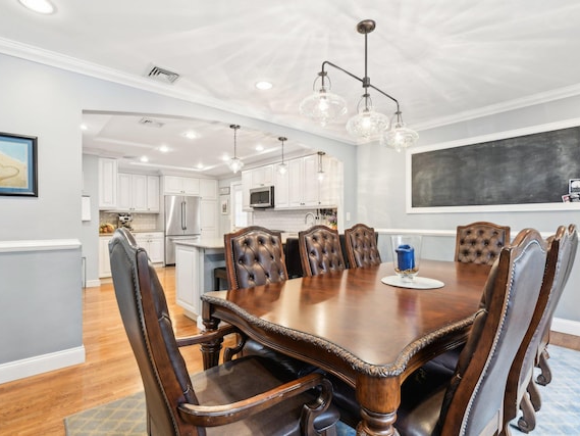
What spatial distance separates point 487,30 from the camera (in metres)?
2.06

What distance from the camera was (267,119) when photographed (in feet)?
12.2

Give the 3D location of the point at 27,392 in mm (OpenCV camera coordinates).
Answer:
(-1774, 1177, 2043)

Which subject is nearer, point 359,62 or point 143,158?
point 359,62

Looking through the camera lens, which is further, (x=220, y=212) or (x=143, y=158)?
(x=220, y=212)

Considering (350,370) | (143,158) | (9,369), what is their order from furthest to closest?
1. (143,158)
2. (9,369)
3. (350,370)

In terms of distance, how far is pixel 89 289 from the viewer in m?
5.01

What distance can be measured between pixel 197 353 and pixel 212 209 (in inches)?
231

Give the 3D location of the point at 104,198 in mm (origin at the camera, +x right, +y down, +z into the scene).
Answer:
(-3655, -378, 5978)

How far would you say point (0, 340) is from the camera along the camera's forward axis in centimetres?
215

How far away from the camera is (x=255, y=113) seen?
3.54 meters

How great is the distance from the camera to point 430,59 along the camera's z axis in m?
2.43

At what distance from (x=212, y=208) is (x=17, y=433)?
6.74 m

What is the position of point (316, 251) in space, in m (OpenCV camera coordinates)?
(0.20, 0.26, 2.31)

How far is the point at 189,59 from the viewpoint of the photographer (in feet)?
7.92

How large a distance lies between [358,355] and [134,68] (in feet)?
9.08

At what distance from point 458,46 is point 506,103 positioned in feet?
5.19

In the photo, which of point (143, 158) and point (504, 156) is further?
point (143, 158)

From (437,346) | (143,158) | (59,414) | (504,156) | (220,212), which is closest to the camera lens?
(437,346)

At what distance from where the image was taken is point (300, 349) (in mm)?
1058

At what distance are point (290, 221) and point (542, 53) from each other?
438 cm

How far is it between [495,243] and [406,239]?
1.30m

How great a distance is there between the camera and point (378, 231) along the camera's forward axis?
4.53 m
